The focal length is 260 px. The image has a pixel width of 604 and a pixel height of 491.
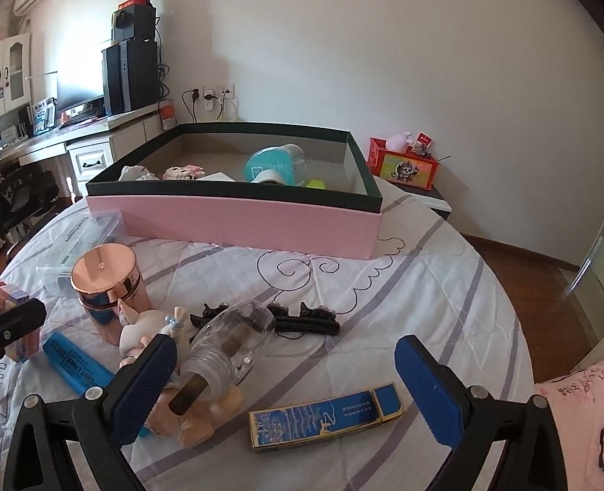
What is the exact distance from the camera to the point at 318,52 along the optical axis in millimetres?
1037

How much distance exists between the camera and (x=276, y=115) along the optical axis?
1.246 meters

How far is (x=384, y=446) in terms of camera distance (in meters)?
0.102

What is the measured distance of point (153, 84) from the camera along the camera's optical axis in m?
1.013

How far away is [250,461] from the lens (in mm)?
92

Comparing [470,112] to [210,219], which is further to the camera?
[470,112]

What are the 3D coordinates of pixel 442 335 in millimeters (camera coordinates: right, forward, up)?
(101, 161, -62)

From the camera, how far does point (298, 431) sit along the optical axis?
99 millimetres

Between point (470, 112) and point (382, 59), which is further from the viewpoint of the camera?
point (470, 112)

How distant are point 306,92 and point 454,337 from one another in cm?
131.3

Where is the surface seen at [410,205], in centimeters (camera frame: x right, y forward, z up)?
(14.1, 31.7, 5.4)

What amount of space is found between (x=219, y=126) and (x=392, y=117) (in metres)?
1.143

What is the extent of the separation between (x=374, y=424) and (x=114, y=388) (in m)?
0.117

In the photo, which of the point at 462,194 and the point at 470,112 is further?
the point at 462,194

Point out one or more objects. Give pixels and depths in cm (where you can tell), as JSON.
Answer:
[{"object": "white quilt", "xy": [396, 304], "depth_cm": 18.3}, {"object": "clear bottle", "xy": [225, 346]}, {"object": "blue carton", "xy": [325, 421], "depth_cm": 10.4}]

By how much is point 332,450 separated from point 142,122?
4.422 feet

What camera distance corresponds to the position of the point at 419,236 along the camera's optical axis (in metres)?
0.260

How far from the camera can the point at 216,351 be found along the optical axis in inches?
3.98
